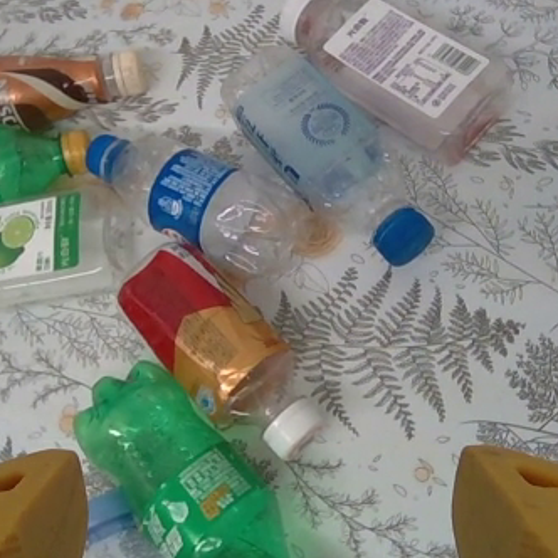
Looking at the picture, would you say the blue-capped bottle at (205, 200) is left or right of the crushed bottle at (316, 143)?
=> left
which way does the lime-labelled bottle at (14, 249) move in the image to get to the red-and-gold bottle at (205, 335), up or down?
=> down
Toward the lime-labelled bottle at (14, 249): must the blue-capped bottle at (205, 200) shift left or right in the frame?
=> left
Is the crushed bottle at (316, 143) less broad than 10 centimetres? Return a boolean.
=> true
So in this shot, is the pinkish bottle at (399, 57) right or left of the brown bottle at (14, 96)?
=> right
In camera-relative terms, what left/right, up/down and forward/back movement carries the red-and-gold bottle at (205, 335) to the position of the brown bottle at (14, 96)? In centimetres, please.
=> left: 14.5, then up: 15.1, then forward: 11.6
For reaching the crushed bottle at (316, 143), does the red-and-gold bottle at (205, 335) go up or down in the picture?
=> up
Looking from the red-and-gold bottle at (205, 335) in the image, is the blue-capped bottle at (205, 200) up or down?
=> up
